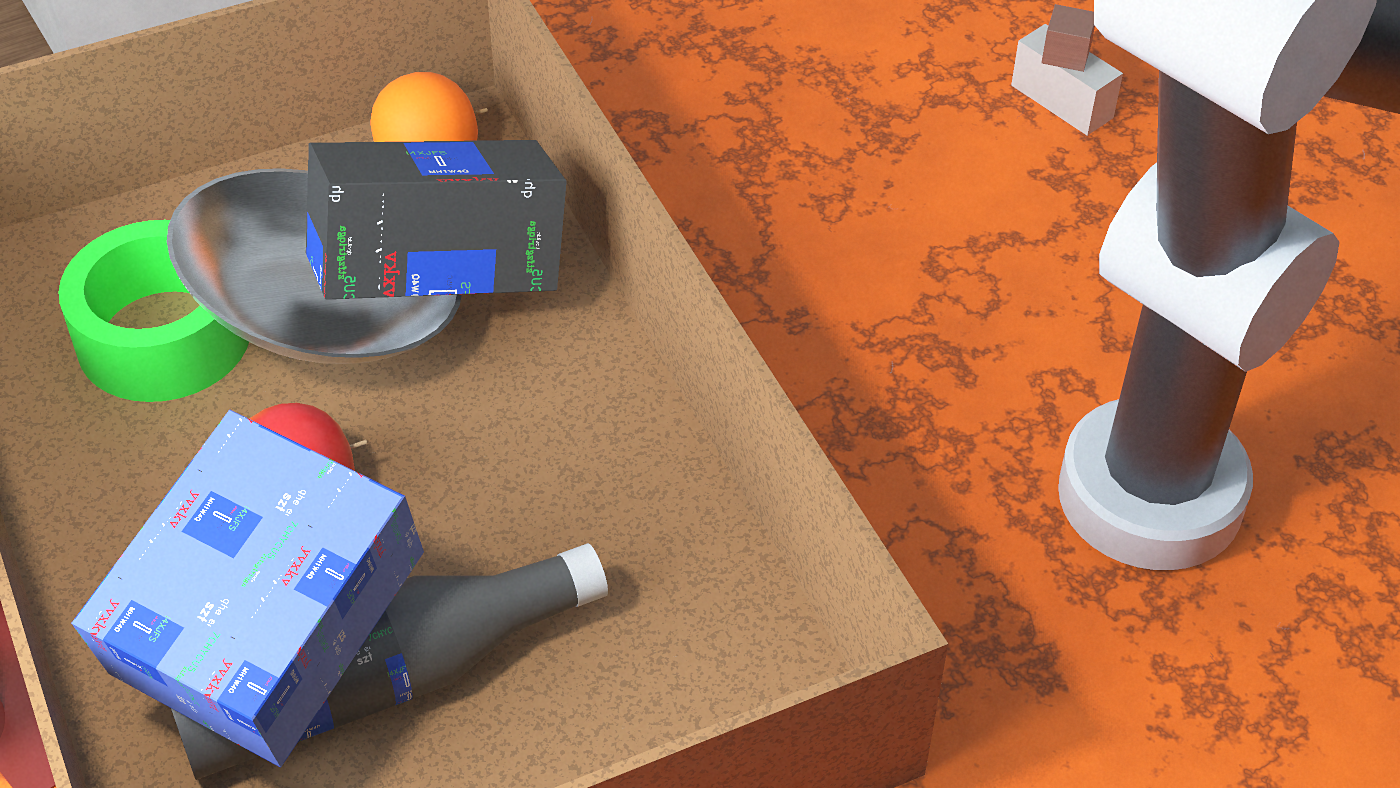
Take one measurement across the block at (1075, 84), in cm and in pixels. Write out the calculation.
Real size ≈ 7.7 cm
Edges: (1018, 46), (1114, 110)
Size in pixels = sqrt((1114 - 1018)^2 + (110 - 46)^2) = 115 px
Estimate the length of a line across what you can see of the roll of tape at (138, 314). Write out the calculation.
Real size ≈ 11.2 cm
Edges: (91, 242), (190, 394)
Size in pixels = sqrt((190 - 91)^2 + (394 - 242)^2) = 181 px
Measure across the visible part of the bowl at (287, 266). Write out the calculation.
Real size ≈ 15.8 cm
Edges: (193, 191), (397, 354)
Size in pixels = sqrt((397 - 193)^2 + (354 - 191)^2) = 261 px
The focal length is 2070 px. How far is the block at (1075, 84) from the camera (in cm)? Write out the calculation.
Distance from the camera = focal length * real size / size in pixels = 2070 * 7.7 / 115 = 138.6 cm
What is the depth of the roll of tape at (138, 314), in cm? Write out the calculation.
Distance from the camera = focal length * real size / size in pixels = 2070 * 11.2 / 181 = 128.1 cm
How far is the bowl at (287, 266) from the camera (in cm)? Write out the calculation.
Distance from the camera = focal length * real size / size in pixels = 2070 * 15.8 / 261 = 125.3 cm
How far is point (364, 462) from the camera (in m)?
1.20
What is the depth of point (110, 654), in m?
0.98
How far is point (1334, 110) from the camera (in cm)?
141.0
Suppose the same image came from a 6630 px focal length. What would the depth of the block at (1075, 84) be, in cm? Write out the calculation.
Distance from the camera = focal length * real size / size in pixels = 6630 * 7.7 / 115 = 443.9 cm
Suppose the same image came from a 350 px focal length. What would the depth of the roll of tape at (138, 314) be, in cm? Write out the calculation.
Distance from the camera = focal length * real size / size in pixels = 350 * 11.2 / 181 = 21.7 cm
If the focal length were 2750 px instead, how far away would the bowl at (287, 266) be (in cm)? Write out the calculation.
Distance from the camera = focal length * real size / size in pixels = 2750 * 15.8 / 261 = 166.5 cm
